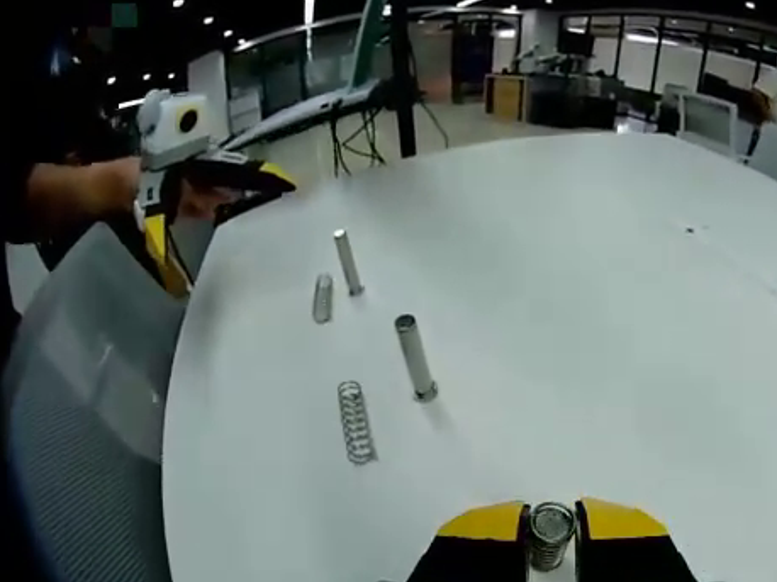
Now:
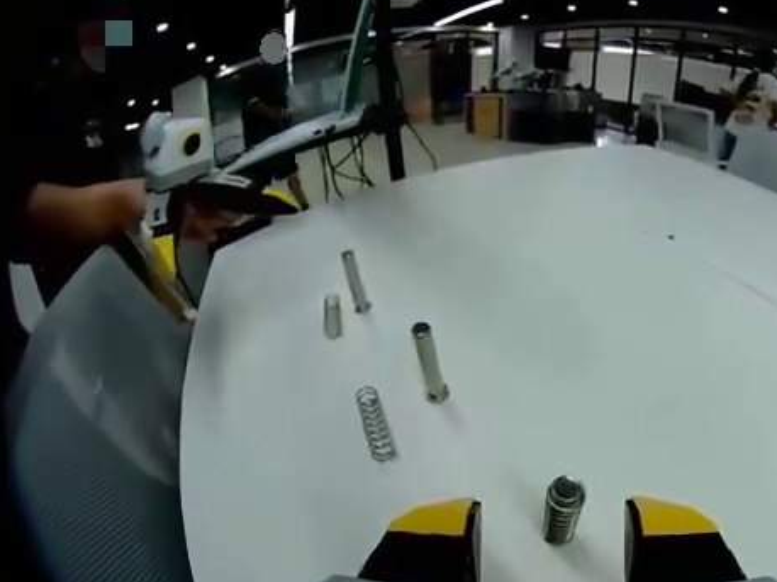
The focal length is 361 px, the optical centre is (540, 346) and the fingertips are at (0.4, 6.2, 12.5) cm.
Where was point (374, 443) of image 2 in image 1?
[353, 443]
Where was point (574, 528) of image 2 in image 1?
[562, 555]
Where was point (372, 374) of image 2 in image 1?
[358, 365]
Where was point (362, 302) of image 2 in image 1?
[355, 286]
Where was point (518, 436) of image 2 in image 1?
[508, 443]
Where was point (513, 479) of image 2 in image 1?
[497, 485]
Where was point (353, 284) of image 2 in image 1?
[347, 267]
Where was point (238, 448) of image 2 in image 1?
[218, 437]
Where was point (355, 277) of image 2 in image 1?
[349, 260]
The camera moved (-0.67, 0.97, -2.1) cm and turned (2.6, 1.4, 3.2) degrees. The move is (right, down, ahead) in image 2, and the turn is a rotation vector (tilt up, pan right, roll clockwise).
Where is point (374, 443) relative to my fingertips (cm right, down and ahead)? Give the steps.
Match in image 1: (353, 443)
Lens distortion: too large to triangulate
Depth by eye ~ 20.0 cm
Right of the camera ~ -10.2 cm
Down from the camera ~ 6.0 cm
From the fingertips = (right, down, depth) - fingertips = (-10.2, 6.0, 20.0) - (0.4, 6.2, 12.5) = (-10.6, -0.2, 7.5) cm
Would the fingertips close on that exact spot? no
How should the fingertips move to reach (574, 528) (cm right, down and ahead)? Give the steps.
Match in image 1: (562, 555)
Lens distortion: too large to triangulate
Depth by eye ~ 15.6 cm
Right of the camera ~ 1.6 cm
Down from the camera ~ 8.7 cm
From the fingertips = (right, down, depth) - fingertips = (1.6, 8.7, 15.6) - (0.4, 6.2, 12.5) = (1.2, 2.5, 3.1) cm
Would the fingertips close on that exact spot? no
